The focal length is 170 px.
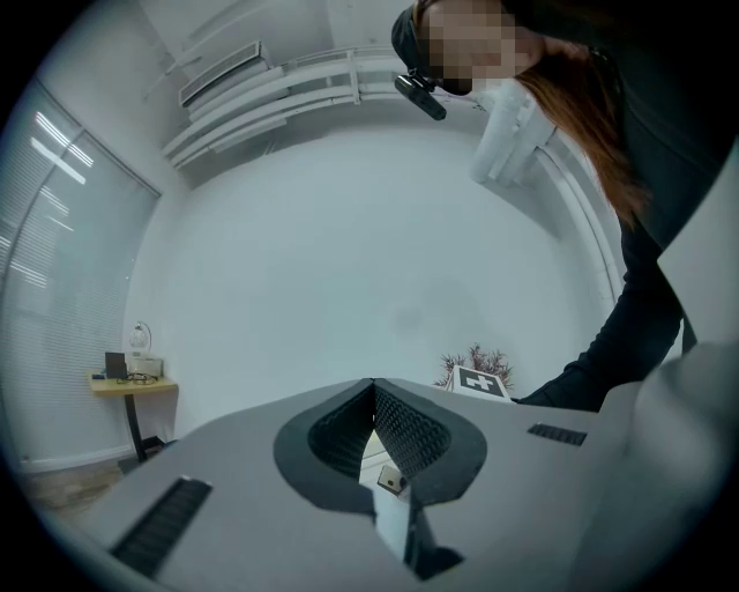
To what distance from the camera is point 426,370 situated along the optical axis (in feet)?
2.215

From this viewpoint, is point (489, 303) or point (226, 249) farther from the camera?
point (226, 249)

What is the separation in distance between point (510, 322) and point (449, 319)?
1.034ft

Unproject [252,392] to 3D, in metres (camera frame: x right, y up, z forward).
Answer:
(-0.593, -0.491, 0.713)

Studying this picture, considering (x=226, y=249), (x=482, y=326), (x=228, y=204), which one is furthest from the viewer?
(x=228, y=204)

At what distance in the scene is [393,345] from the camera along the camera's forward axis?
0.718 metres

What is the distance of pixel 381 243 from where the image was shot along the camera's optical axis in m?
0.848

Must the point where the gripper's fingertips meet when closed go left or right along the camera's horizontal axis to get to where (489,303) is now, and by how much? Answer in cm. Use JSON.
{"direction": "right", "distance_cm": 54.5}

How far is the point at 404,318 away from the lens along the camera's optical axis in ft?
2.434

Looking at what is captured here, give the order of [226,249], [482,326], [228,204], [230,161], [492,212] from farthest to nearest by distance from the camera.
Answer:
[230,161], [228,204], [226,249], [492,212], [482,326]

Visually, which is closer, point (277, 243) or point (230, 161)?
point (277, 243)

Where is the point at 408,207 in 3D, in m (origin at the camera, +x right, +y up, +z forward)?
(0.210, 0.485, 0.895)

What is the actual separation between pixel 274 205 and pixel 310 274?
62.5 cm

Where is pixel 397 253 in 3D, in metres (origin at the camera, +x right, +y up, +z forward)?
(0.133, 0.201, 0.826)

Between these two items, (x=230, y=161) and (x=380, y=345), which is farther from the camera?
(x=230, y=161)

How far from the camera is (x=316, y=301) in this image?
2.628 ft

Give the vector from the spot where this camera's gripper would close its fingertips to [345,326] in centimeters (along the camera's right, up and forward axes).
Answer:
(-11.6, -8.6, 64.8)

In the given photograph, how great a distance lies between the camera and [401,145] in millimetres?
1064

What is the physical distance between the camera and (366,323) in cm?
75.3

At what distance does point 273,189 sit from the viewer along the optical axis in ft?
3.458

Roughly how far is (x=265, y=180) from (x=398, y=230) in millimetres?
1145

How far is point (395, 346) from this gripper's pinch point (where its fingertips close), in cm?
63.5

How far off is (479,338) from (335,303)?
0.669 meters

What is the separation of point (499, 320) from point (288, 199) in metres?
1.395

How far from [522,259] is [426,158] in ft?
2.964

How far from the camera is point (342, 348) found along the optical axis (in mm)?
735

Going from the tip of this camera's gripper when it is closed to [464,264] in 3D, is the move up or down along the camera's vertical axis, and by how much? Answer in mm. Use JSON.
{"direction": "up", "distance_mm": 204}
